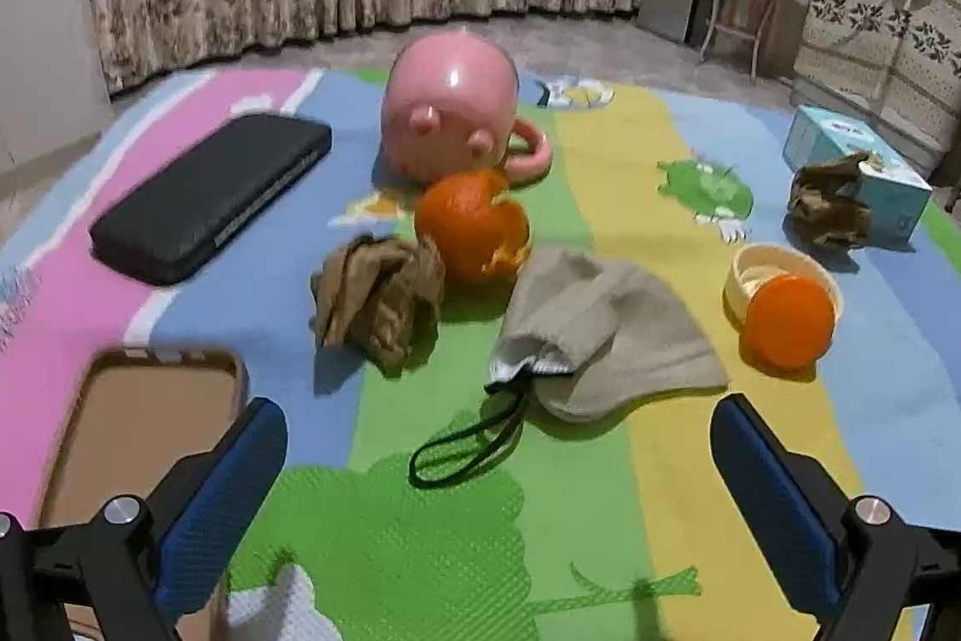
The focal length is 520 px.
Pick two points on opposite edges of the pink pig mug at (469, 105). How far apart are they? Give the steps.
Actual size ≈ 7.5 cm
Edges: (381, 108), (518, 104)
Size in the image = sqrt((518 - 381)^2 + (108 - 104)^2) = 137 px
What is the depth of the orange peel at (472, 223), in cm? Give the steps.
Actual size ≈ 4.9 cm
Edges: (446, 177), (506, 282)
Size in the image = sqrt((506 - 446)^2 + (282 - 177)^2) = 121 px
Depth = focal length * actual size / size in the image = 520 * 4.9 / 121 = 21.1 cm
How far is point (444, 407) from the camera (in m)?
0.177
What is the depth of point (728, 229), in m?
0.278
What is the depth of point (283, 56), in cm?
195.5
